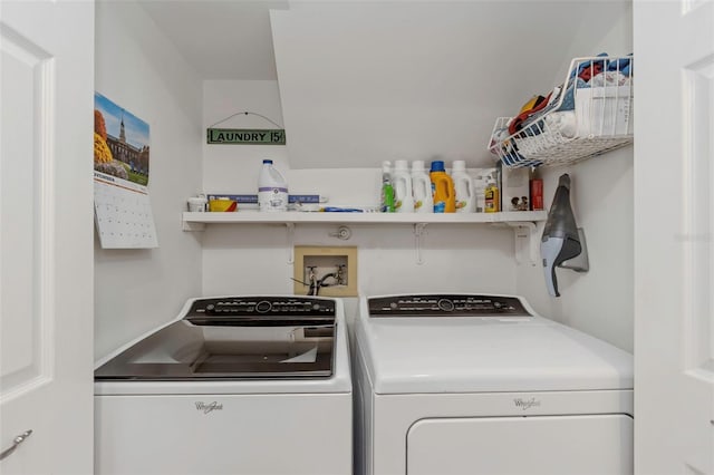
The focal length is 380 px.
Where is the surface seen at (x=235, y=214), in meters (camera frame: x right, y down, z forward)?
(-0.58, -0.11, 1.84)

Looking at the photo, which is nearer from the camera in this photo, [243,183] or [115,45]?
[115,45]

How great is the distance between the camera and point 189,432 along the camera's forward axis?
102cm

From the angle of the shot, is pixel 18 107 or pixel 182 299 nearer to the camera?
pixel 18 107

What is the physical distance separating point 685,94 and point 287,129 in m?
1.57

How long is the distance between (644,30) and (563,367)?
87cm

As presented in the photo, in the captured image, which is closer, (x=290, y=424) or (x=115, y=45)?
(x=290, y=424)

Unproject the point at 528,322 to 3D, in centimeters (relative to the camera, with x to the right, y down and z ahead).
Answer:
(71, 36, 159)

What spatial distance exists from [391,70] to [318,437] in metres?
1.49

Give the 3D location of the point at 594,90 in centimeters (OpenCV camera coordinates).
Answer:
(70, -43, 112)

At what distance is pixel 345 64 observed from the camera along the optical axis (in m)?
1.70

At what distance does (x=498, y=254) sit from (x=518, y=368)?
1.25 m

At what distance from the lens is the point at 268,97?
7.14 ft

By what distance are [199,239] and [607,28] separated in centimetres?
208

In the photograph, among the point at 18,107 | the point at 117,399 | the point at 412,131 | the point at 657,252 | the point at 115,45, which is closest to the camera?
the point at 18,107

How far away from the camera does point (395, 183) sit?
6.50 ft

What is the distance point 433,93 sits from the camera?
1825 mm

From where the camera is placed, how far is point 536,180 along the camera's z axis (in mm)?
1805

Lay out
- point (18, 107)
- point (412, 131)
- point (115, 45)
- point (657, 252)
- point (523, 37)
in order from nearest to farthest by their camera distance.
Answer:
point (18, 107) → point (657, 252) → point (115, 45) → point (523, 37) → point (412, 131)

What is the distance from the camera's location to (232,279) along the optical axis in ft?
7.13

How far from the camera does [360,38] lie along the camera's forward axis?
161 cm

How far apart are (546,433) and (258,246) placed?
1642 mm

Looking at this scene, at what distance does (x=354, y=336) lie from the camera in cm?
203
